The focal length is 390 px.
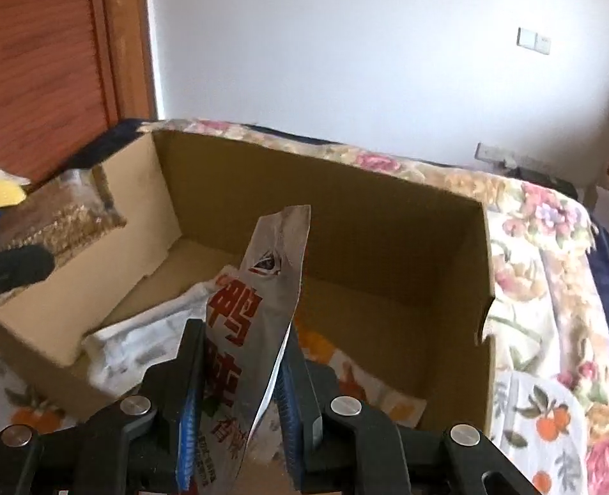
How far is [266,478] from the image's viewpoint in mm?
141

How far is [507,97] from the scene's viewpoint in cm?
157.7

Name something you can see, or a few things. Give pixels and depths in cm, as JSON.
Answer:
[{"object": "silver pouch", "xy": [255, 316], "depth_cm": 10.0}, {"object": "floral bed", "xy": [561, 265], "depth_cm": 83.6}]

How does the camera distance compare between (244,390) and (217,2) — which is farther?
(217,2)

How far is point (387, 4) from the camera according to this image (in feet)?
4.89

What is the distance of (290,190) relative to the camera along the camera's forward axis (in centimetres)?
33.3

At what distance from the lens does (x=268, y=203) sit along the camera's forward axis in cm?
34.7

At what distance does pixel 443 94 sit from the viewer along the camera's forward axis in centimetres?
167.1

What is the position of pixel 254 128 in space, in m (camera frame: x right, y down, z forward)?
(-0.159, -0.395, 1.258)

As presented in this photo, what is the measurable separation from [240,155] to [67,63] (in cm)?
82.8

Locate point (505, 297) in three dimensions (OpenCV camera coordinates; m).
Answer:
(0.430, 0.108, 0.755)

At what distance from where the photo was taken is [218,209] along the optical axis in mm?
370

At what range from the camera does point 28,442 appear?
2.17 inches

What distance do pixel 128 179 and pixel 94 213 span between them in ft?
0.57

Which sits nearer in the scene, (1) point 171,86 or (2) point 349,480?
(2) point 349,480

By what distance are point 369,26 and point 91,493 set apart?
6.155ft

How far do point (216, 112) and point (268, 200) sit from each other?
6.249 feet

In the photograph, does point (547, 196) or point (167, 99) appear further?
point (167, 99)
